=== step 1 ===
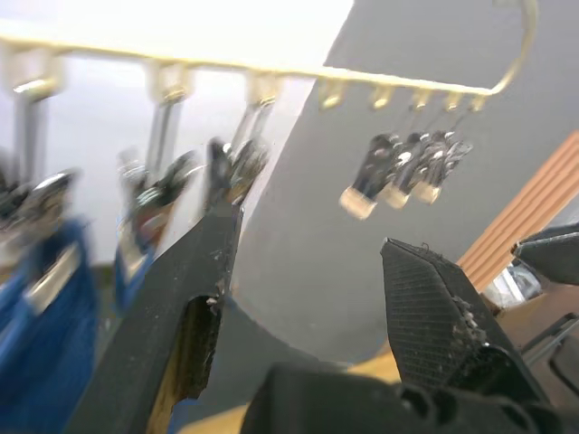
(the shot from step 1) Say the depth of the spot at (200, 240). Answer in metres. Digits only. 0.078
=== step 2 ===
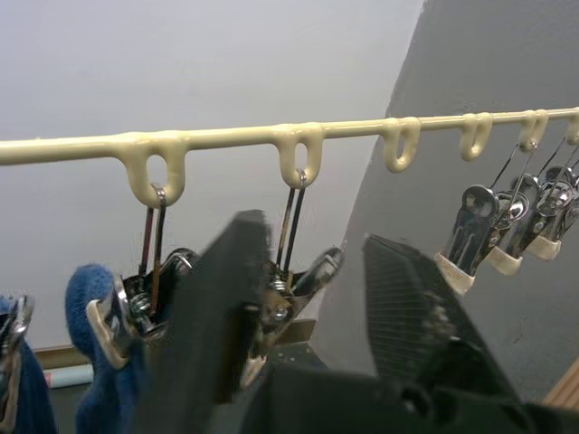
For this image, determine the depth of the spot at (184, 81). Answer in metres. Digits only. 0.682
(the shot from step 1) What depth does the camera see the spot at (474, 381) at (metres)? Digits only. 0.064
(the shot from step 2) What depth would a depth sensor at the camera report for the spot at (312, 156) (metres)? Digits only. 0.159
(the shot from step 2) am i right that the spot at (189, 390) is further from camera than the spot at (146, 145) no
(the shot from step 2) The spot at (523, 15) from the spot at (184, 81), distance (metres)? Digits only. 0.639
